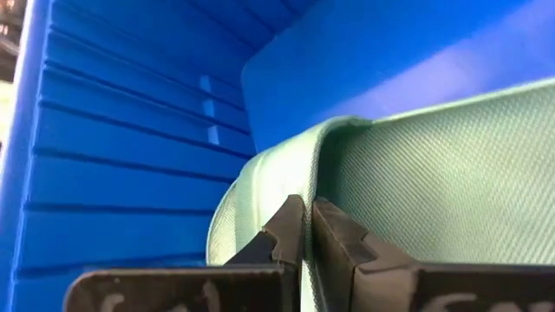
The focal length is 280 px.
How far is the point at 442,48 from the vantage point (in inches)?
8.08

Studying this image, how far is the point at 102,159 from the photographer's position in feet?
0.592

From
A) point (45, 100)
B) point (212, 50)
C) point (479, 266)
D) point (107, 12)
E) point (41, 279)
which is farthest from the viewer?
point (212, 50)

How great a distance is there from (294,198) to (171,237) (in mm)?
125

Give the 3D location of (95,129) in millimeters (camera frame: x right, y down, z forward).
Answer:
(-123, -20, 186)

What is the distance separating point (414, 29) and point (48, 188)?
0.884ft

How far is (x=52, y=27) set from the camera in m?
0.194

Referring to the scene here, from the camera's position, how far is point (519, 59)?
6.93 inches

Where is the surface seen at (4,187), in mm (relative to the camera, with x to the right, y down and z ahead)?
(-138, 15, 140)

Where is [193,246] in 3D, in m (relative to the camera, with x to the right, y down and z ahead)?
(-0.061, 0.063, 0.200)

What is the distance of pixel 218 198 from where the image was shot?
23.8 cm

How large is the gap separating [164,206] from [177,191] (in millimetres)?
17

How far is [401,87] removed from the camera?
22.1cm

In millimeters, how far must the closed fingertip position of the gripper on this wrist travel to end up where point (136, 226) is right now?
124

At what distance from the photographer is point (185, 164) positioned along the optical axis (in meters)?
0.228

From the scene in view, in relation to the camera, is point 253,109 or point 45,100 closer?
point 45,100

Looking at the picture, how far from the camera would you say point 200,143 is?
252 mm

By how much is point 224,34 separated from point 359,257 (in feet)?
0.984

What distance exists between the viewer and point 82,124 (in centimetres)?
18.1

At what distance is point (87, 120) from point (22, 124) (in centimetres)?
3.3

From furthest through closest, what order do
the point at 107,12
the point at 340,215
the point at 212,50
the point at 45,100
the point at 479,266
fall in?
the point at 212,50, the point at 107,12, the point at 45,100, the point at 340,215, the point at 479,266

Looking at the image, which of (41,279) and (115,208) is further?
(115,208)

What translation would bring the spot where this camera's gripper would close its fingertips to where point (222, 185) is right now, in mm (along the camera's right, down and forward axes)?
(-61, 5, 138)

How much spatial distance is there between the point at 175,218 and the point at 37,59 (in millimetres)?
136

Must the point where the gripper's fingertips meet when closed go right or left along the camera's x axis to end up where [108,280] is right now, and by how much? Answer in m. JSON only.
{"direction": "left", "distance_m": 0.032}

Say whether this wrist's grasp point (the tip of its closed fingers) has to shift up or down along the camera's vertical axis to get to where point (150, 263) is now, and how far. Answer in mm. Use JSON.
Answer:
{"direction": "down", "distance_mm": 46}
